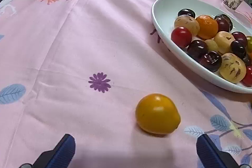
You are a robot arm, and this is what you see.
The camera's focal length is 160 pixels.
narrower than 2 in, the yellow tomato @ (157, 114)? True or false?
true

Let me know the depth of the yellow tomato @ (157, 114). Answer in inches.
around 5 in

